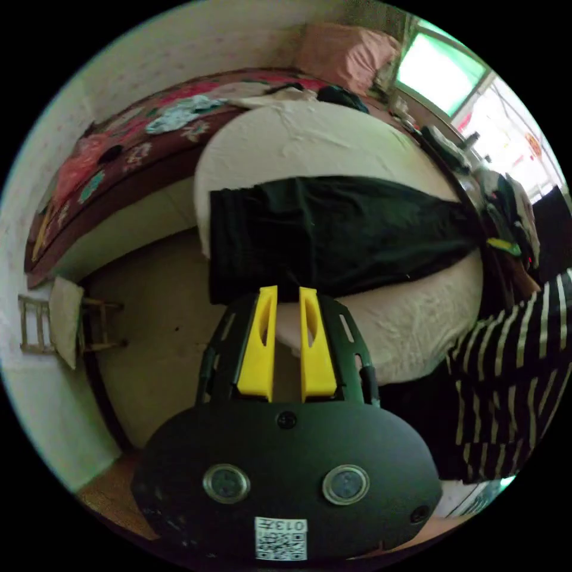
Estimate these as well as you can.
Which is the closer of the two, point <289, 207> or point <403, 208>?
point <289, 207>
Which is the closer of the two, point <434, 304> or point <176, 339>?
point <434, 304>
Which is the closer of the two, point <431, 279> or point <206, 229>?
point <206, 229>
